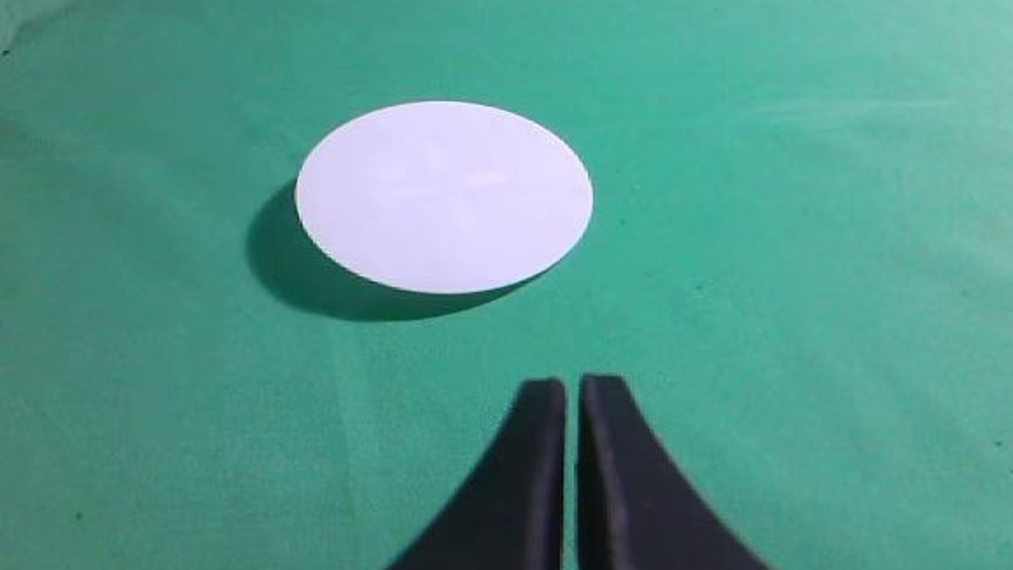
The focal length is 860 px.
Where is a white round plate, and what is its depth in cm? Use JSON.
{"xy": [443, 196], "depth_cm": 34.0}
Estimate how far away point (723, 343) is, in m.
0.287
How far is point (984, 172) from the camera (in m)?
0.350
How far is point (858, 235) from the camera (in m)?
0.326
